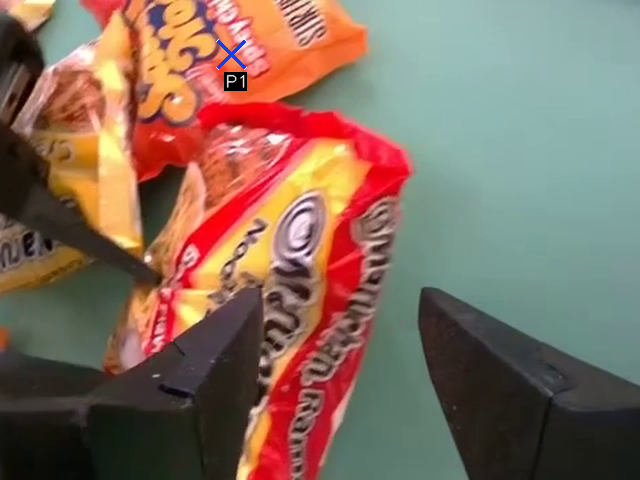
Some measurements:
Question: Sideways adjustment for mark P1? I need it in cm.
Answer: The lateral shift required before the jaws line up with mark P1 is 4.6 cm left.

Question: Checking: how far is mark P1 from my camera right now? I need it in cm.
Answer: Seen from the camera, mark P1 lies at a depth of 19.1 cm.

